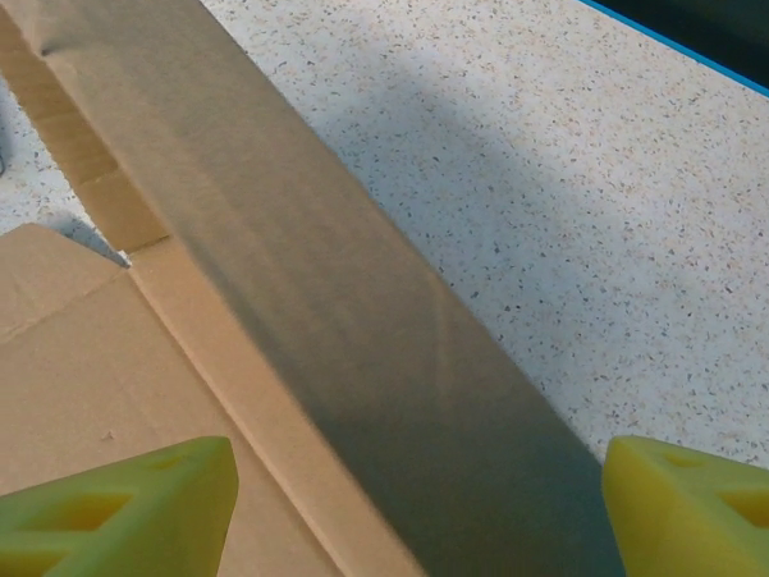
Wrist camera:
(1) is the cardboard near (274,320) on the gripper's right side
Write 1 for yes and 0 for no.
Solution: 0
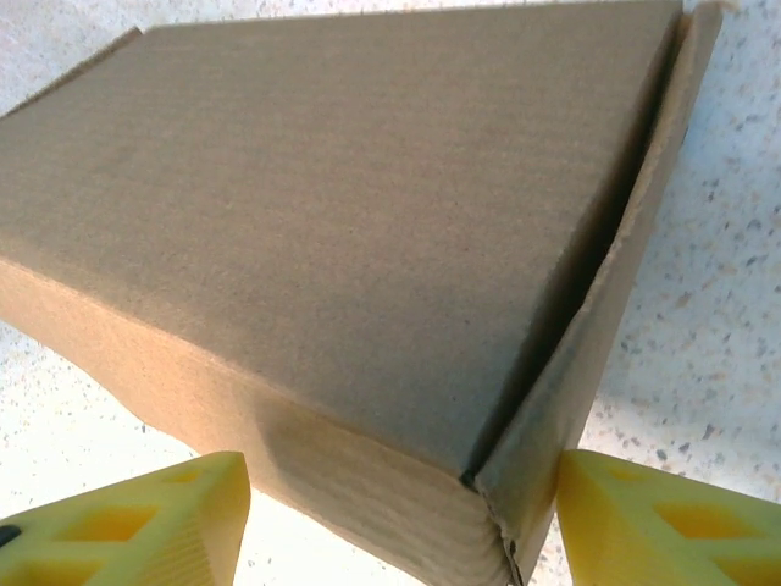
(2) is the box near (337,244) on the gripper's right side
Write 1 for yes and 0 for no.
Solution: 0
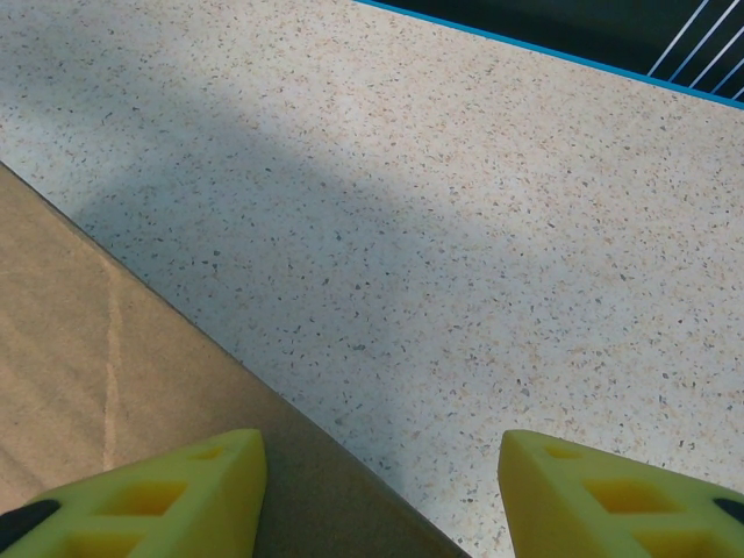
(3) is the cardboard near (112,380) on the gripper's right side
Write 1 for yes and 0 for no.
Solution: 0
